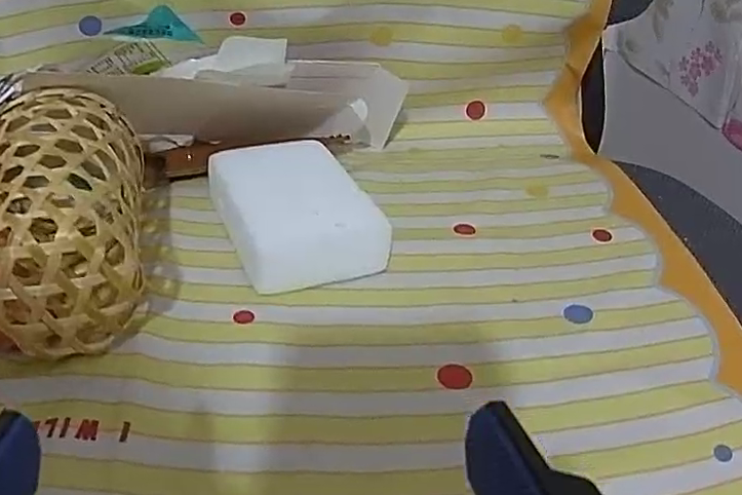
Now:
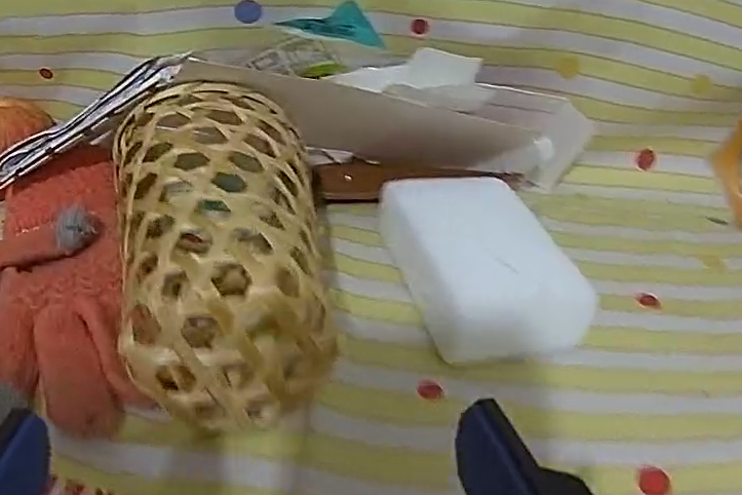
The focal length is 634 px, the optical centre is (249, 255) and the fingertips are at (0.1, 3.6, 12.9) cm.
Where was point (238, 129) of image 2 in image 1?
[68, 122]
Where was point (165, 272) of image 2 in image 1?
out of view
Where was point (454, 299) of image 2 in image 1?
[258, 241]
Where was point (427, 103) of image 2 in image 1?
[238, 82]
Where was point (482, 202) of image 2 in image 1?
[293, 161]
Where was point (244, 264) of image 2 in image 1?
[54, 217]
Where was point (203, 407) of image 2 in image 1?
[42, 335]
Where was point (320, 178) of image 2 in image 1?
[165, 160]
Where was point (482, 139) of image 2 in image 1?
[300, 108]
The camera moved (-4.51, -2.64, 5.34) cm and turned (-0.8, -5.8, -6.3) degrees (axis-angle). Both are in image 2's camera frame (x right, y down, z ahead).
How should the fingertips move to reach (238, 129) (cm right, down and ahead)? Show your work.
In image 1: (68, 122)
Lens distortion: too large to triangulate
Depth by eye ≈ 24.4 cm
Right of the camera = (x - centre x) * depth / focal length = (238 - 249) * 24.4 / 634 = -0.4 cm
Down from the camera = (y - centre y) * depth / focal length = (129 - 255) * 24.4 / 634 = -4.8 cm
Offset = (right, down, depth) - fingertips = (-0.4, -4.8, 24.4) - (0.1, 3.6, 12.9) = (-0.5, -8.4, 11.5) cm
Between the fingers? no
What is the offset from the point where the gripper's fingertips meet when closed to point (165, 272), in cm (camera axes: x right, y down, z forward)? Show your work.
In image 1: out of view, so can't triangulate
Depth by eye ≈ 18.1 cm
Right of the camera = (x - centre x) * depth / focal length = (165 - 249) * 18.1 / 634 = -2.4 cm
Down from the camera = (y - centre y) * depth / focal length = (272 - 255) * 18.1 / 634 = 0.5 cm
Offset = (right, down, depth) - fingertips = (-2.4, 0.5, 18.1) - (0.1, 3.6, 12.9) = (-2.5, -3.1, 5.2) cm
Between the fingers? no
